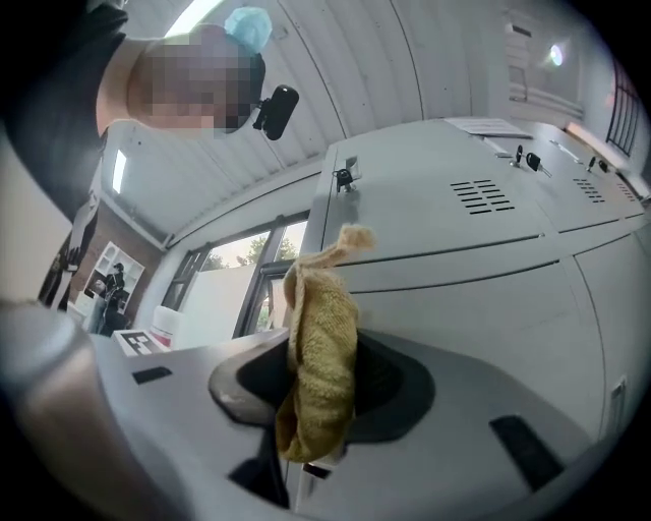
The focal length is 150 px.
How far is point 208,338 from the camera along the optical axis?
120.8cm

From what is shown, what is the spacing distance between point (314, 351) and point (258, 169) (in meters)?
1.985

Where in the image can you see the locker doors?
(478,239)

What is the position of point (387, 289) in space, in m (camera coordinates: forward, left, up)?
(0.126, -0.053, -0.028)

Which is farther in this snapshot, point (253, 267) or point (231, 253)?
point (231, 253)

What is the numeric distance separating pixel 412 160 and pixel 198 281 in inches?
109.83

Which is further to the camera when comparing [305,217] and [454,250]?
[305,217]

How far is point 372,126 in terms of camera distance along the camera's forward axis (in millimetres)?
1088

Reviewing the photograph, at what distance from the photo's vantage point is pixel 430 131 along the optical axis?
0.262 metres

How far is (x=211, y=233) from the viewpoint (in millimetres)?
2302

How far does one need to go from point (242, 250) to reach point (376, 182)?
2.047 metres

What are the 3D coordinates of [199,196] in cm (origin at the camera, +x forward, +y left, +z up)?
(193.8, 197.1, 94.3)

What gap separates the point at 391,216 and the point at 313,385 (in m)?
0.175

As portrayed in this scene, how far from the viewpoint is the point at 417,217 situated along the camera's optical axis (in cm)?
15.4

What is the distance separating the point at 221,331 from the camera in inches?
46.93

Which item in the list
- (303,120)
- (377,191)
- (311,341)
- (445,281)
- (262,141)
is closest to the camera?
(311,341)

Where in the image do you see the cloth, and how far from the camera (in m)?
(319, 372), 0.069 m

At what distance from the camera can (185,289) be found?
1.955 meters

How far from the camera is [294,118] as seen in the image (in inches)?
43.87
